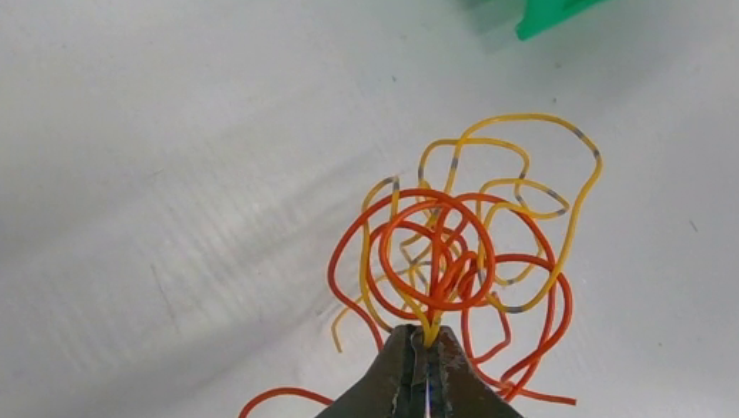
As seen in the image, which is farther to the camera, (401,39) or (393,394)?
(401,39)

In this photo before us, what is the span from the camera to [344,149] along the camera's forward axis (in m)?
0.236

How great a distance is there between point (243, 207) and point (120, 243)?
0.040 metres

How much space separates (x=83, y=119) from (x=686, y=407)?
287 mm

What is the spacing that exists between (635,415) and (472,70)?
0.574ft

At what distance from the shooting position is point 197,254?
0.213 metres

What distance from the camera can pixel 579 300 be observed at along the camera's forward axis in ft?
0.877

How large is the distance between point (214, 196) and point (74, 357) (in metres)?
0.066

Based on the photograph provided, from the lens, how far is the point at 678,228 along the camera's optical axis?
294 millimetres

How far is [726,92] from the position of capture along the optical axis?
317mm

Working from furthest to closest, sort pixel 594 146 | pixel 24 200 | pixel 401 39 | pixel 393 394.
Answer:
pixel 594 146 > pixel 401 39 > pixel 24 200 > pixel 393 394

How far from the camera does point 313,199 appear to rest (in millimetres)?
229

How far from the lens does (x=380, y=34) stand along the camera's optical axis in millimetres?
246

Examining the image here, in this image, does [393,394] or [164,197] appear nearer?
[393,394]

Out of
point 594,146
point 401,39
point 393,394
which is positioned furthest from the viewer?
point 594,146

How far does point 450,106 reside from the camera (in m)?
0.254

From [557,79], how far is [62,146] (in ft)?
0.644

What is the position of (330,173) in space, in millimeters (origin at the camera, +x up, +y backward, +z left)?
(13, -233, 14)

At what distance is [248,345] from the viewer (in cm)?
21.5

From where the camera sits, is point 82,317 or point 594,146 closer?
point 82,317

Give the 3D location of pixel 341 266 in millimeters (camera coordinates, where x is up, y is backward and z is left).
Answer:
(-21, -230, 10)

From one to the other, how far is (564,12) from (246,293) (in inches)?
6.32

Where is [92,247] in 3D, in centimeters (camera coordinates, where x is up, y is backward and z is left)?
(-1.2, -20.2, 8.6)
